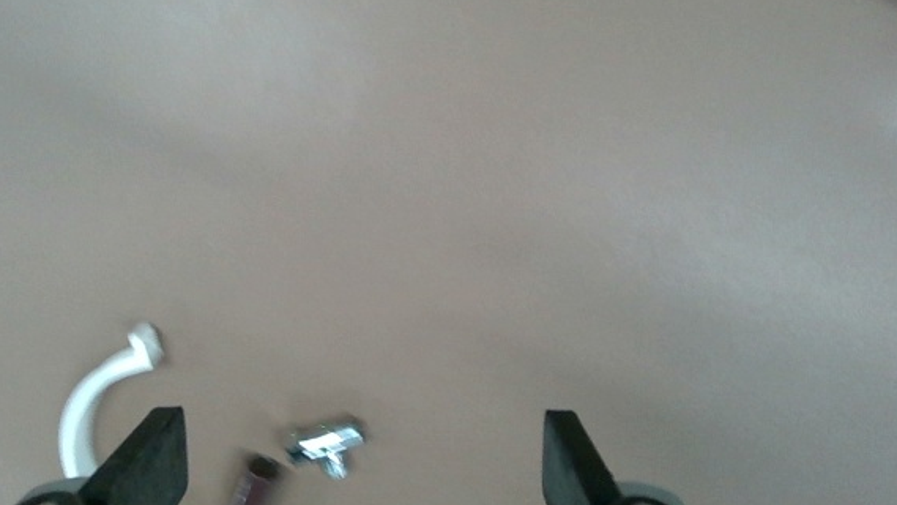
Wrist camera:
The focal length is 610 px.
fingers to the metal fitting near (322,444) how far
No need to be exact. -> 33 cm.
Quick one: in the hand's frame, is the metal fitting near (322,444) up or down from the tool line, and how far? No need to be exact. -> 14 cm down.
